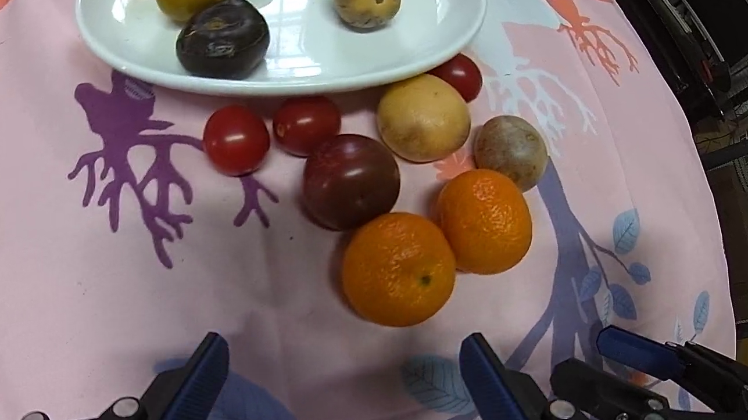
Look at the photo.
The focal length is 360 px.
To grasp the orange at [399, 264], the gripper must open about 43 millimeters.
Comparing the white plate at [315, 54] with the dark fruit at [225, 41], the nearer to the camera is the dark fruit.
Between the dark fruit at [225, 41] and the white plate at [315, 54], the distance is 52 millimeters.
